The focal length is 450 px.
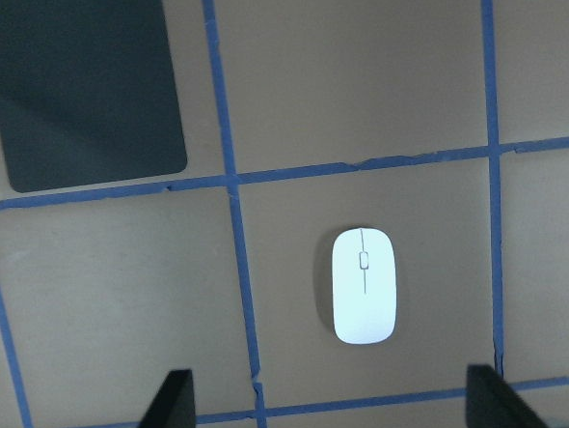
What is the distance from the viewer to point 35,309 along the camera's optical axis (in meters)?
0.44

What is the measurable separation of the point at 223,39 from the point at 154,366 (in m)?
0.32

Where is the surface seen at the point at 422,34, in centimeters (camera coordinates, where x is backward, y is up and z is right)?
(-38.7, 15.6, 12.0)

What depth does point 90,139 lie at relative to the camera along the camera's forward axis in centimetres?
40.5

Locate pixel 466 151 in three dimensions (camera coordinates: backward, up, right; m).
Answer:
(-0.404, 0.057, 0.165)

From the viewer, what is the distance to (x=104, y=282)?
43.1 centimetres

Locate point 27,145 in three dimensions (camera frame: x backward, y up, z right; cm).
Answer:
(-40.7, 6.1, -23.1)

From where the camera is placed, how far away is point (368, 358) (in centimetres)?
44.2

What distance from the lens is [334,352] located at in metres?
0.44

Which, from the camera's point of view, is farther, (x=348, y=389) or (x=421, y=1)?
(x=348, y=389)

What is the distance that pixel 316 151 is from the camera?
40.6 centimetres

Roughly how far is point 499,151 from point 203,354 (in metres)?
0.34

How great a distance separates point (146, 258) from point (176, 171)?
0.291 feet

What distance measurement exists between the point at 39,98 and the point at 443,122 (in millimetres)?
359

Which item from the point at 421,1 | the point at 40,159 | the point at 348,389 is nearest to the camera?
the point at 421,1

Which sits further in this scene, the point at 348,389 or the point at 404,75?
the point at 348,389

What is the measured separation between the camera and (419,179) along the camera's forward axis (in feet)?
1.34

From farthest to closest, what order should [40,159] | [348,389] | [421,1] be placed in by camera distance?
[348,389]
[40,159]
[421,1]

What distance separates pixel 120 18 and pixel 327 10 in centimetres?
17.7

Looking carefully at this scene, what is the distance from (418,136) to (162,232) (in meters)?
0.25

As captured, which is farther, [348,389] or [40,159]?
[348,389]

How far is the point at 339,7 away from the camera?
0.38 m

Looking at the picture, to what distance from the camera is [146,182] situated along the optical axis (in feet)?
1.35
